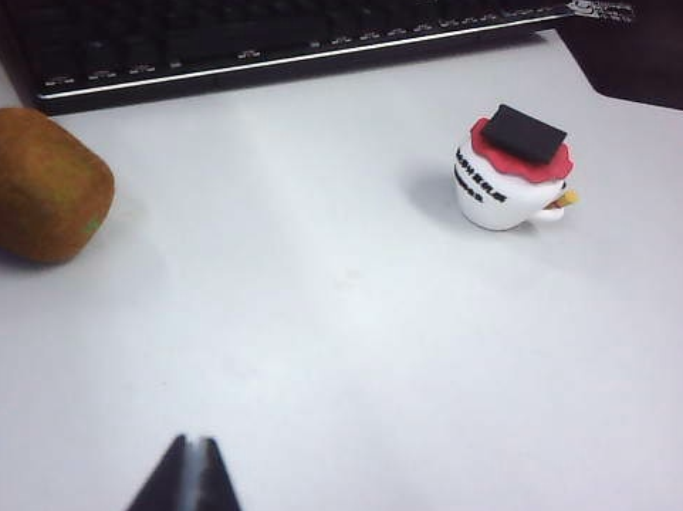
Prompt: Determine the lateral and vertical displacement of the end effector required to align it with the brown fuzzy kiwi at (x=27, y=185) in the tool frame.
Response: You'd move 8.2 cm to the left and 4.1 cm down.

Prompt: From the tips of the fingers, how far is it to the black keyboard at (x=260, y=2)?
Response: Close to 36.3 cm.

